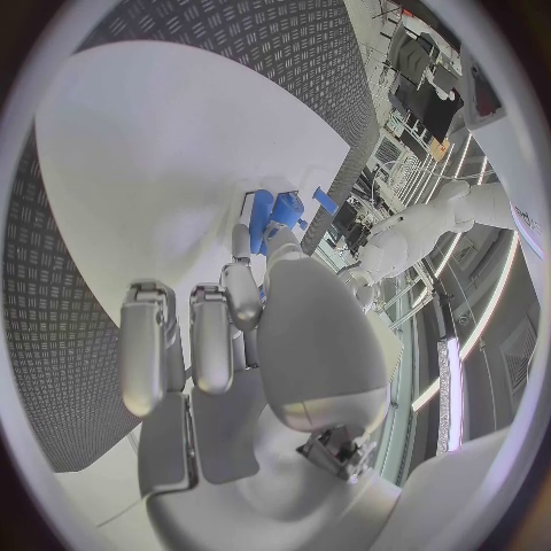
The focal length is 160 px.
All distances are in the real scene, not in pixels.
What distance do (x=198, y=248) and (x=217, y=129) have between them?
0.250ft

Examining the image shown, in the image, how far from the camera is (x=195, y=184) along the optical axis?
8.4 centimetres

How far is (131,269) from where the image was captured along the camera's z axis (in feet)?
0.252

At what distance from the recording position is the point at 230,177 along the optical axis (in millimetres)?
102

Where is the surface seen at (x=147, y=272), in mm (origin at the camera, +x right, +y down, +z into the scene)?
(-88, -1, 90)

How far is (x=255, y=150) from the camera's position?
0.339ft

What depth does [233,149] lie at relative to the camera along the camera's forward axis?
89mm

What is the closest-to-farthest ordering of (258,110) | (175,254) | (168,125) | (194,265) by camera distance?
(168,125)
(258,110)
(175,254)
(194,265)

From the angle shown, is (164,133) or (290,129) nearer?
(164,133)

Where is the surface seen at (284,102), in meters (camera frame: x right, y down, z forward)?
(0.010, -0.106, 0.090)

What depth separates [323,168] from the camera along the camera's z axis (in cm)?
21.2

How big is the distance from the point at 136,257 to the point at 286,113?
0.139m

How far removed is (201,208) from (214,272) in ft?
0.244

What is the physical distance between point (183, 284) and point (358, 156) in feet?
1.561

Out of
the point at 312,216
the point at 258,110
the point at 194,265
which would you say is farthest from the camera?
the point at 312,216

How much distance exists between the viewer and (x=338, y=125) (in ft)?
0.554

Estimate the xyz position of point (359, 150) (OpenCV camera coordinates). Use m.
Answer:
(0.239, -0.267, 0.324)

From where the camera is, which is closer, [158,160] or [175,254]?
[158,160]

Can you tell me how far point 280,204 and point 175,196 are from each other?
0.287 ft

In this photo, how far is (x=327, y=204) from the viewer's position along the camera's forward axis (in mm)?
222

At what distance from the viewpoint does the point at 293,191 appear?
147 millimetres

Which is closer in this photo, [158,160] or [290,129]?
[158,160]
